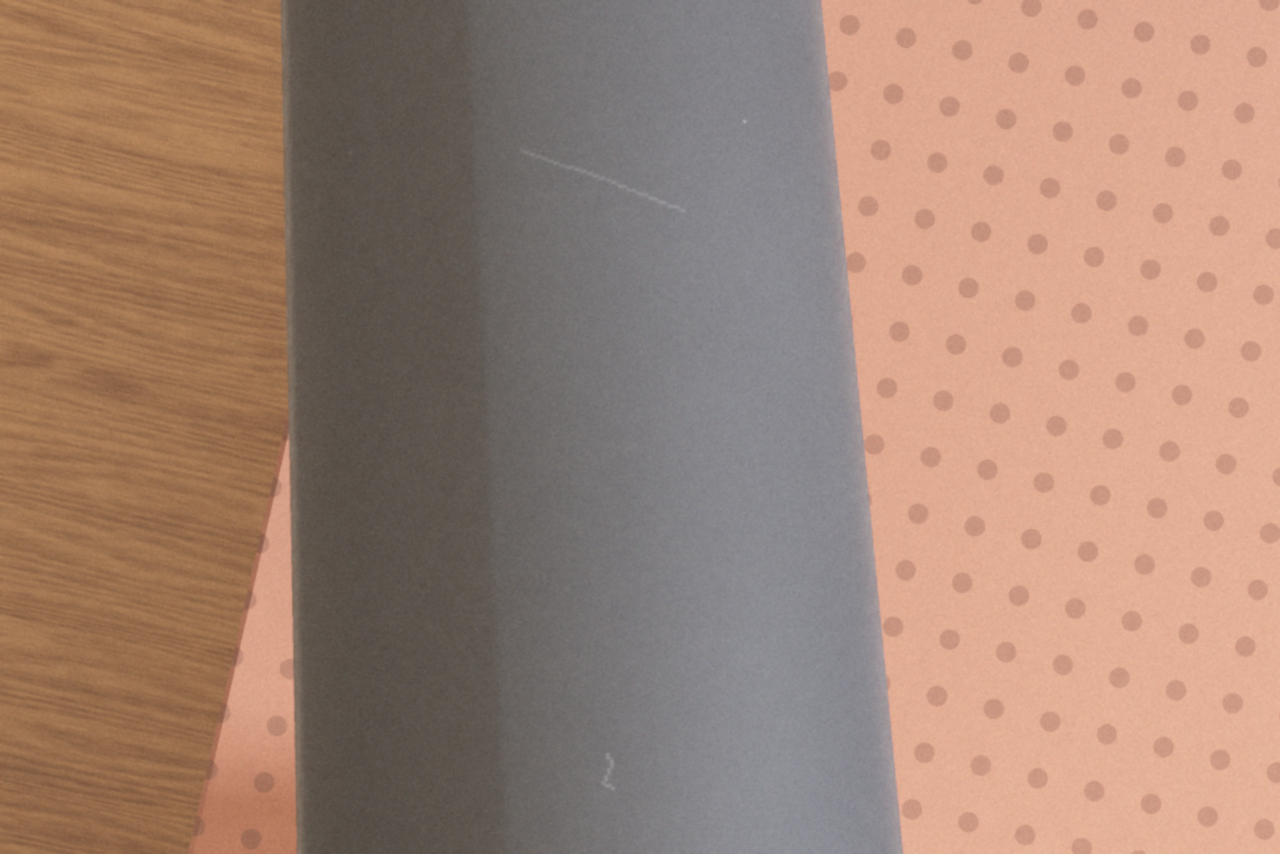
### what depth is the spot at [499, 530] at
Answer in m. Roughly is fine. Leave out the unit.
0.39

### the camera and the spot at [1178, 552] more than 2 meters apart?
no

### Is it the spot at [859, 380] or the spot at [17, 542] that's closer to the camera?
spot at [859, 380]

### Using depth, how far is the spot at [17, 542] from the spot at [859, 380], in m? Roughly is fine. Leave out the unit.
0.77

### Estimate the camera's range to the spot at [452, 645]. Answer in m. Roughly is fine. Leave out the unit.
0.39

